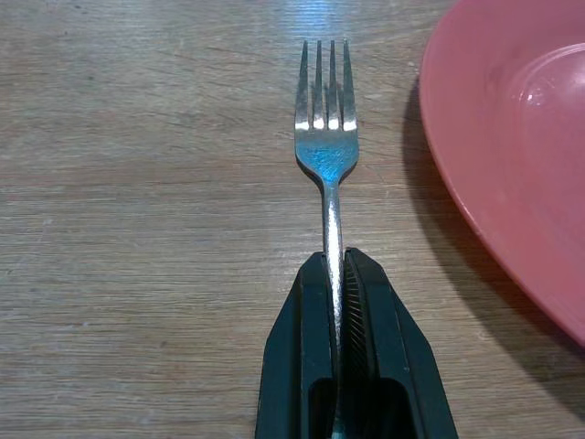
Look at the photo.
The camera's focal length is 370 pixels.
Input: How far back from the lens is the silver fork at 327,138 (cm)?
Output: approximately 12.0 cm
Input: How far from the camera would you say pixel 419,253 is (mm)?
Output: approximately 114 mm
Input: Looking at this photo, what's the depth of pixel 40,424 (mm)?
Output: approximately 94 mm
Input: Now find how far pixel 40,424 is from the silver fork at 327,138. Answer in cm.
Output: approximately 11.2 cm
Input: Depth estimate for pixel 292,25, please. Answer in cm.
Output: approximately 15.7 cm
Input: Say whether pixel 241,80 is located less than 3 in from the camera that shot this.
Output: nope
